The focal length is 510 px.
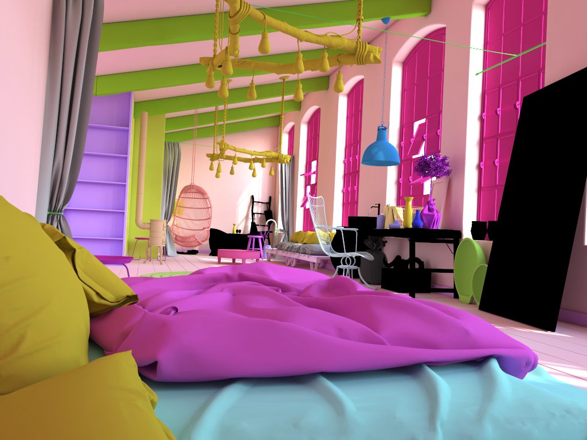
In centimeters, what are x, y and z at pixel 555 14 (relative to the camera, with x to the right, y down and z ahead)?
(251, -203, 487)

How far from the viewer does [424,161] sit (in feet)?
20.4

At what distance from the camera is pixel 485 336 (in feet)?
6.36

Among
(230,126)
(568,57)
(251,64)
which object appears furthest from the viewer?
(230,126)

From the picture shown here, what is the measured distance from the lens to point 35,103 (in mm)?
3725

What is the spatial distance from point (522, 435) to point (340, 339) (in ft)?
1.87

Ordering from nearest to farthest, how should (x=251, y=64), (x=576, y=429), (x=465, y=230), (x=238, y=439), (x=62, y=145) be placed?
(x=238, y=439) < (x=576, y=429) < (x=62, y=145) < (x=251, y=64) < (x=465, y=230)

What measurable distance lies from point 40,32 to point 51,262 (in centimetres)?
304

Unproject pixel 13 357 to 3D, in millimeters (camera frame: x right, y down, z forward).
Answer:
(-641, 301, 1164)

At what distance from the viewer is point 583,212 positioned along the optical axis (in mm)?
4446

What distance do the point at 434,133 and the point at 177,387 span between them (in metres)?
6.42

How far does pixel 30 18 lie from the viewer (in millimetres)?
3434

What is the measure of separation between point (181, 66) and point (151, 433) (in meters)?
7.85

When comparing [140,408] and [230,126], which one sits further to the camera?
[230,126]

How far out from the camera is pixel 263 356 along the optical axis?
1.49m

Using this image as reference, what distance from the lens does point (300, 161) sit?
42.1 ft

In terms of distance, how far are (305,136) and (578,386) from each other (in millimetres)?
10897

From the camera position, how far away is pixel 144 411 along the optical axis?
1.03m

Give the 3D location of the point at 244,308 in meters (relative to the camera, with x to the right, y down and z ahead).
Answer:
(-0.19, 0.32, 1.99)

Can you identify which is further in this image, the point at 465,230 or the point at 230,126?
the point at 230,126

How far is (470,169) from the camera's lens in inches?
243

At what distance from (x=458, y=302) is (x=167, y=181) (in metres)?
8.41

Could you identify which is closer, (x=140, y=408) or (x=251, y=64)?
(x=140, y=408)
